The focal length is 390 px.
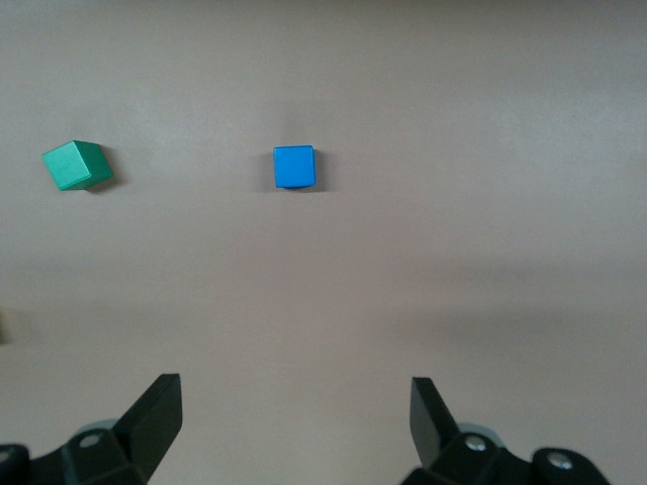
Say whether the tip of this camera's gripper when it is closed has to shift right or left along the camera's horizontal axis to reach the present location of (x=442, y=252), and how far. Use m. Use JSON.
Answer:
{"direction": "right", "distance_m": 0.173}

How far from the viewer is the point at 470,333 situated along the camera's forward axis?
0.565m

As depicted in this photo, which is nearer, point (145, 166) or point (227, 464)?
point (145, 166)

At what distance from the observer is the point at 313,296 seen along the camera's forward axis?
1.846 ft

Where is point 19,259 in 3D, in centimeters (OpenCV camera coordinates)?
(-44.8, 2.2, 56.6)

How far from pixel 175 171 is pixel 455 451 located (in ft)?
1.716

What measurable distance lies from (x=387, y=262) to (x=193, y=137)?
0.318 m

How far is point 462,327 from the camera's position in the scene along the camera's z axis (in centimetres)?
56.4

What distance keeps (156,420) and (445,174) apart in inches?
19.01

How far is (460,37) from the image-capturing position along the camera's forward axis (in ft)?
1.646

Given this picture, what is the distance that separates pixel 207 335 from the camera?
22.73 inches

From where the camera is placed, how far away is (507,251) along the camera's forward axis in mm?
544

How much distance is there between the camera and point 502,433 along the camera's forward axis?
59.0 centimetres

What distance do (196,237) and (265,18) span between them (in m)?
0.307

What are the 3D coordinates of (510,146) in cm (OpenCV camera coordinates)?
(24.7, -13.2, 52.2)

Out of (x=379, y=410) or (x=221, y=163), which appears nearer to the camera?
(x=221, y=163)

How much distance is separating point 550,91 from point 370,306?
37.5 centimetres

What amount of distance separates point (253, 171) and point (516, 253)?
0.382m

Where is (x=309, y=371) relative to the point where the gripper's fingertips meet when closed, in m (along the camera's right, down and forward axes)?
(-0.013, 0.130, 0.418)

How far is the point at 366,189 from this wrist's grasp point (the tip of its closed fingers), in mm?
401

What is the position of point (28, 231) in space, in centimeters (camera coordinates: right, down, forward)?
(-42.9, -1.8, 55.9)

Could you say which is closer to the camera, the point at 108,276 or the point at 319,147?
the point at 319,147

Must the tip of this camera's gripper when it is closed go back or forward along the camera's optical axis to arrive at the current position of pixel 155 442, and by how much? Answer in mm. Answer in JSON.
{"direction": "back", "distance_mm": 37}

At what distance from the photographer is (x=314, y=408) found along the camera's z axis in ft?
1.940

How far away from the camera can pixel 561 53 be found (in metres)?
0.501
